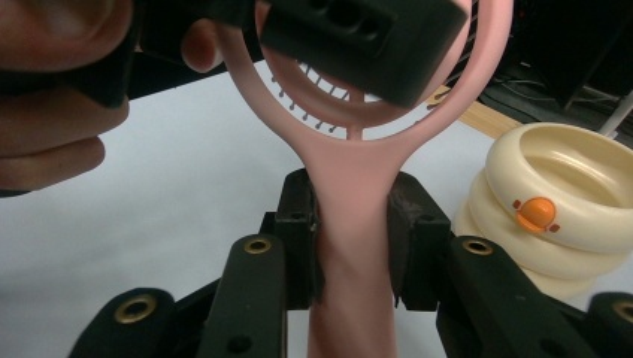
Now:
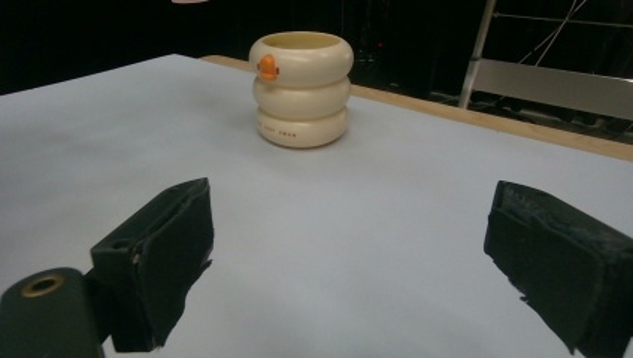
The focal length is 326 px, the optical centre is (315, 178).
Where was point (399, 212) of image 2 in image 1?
out of view
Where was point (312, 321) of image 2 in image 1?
out of view
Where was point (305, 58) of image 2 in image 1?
[612, 223]
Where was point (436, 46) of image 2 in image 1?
[612, 33]
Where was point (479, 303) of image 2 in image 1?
out of view
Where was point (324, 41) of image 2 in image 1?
[608, 152]
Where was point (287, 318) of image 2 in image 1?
out of view
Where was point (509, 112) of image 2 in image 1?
out of view
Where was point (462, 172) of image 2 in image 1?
out of view
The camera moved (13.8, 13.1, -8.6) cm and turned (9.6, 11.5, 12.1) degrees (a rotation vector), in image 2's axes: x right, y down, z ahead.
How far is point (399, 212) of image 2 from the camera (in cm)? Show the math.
Same point in image 1: out of view, so can't triangulate
Depth ≈ 25.8 cm
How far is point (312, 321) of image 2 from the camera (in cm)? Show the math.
Same point in image 1: out of view, so can't triangulate
Depth ≈ 18.2 cm
